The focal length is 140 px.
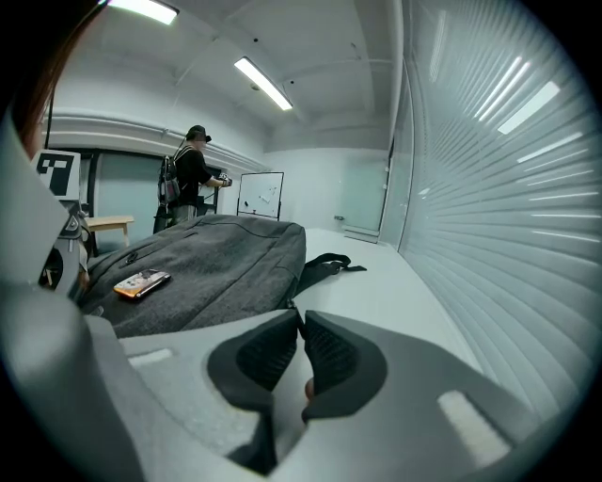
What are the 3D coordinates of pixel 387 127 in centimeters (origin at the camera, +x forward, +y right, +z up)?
(216.6, 169.9, 229.0)

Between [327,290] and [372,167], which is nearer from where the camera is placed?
[327,290]

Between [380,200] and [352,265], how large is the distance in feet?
8.524

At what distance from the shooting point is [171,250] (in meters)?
0.201

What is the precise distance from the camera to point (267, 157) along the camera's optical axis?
3.550 metres

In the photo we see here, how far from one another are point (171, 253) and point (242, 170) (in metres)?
3.753

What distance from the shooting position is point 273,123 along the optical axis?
3191 millimetres

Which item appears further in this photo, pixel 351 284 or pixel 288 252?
pixel 351 284

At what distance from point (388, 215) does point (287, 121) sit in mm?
3548

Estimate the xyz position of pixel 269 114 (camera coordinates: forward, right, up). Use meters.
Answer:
(2.784, -0.823, 3.132)

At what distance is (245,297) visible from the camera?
11.9cm

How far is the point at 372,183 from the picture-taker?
2.479m

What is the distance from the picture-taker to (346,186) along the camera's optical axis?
8.947ft

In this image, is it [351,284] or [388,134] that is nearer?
[351,284]

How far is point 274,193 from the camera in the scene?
2744 mm

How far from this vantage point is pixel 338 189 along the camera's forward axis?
281.2cm

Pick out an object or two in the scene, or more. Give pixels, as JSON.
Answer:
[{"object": "black strap", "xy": [329, 264]}]

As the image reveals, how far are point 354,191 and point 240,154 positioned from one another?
8.432 ft
